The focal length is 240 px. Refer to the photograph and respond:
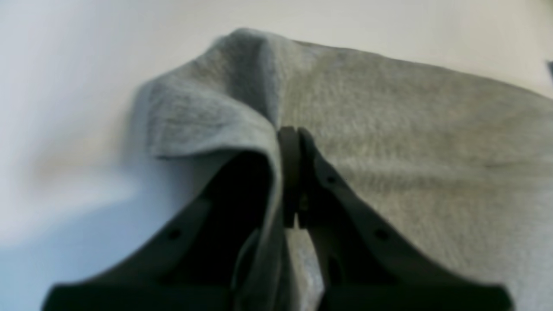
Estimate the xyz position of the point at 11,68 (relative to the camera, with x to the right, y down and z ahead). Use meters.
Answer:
(-0.124, -0.041, 0.104)

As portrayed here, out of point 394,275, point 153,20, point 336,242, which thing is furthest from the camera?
point 153,20

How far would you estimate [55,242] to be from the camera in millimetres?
96

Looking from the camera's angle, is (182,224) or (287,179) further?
(287,179)

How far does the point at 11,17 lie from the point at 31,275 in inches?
4.68

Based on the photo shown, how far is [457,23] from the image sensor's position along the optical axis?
193mm

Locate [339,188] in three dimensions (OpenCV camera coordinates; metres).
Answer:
(0.020, 0.011, 0.080)

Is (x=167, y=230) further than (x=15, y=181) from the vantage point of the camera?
No

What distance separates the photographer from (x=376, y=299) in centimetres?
4.1

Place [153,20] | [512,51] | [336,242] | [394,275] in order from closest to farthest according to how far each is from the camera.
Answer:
[394,275] → [336,242] → [153,20] → [512,51]

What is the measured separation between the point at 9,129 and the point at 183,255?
0.110 metres

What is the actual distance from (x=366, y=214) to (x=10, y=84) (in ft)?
0.524

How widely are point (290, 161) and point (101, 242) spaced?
0.291ft

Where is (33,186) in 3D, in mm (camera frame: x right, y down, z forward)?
(-105, 12, 98)

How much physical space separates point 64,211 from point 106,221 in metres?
0.017

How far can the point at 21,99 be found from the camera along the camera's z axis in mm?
104

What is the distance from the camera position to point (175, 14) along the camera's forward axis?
5.17 inches

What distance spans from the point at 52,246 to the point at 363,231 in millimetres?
122

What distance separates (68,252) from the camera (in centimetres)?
9.6

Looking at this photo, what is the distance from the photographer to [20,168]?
0.321ft

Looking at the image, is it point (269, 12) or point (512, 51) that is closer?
point (269, 12)

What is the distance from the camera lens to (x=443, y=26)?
0.189 meters

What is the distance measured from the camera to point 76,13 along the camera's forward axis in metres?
0.117
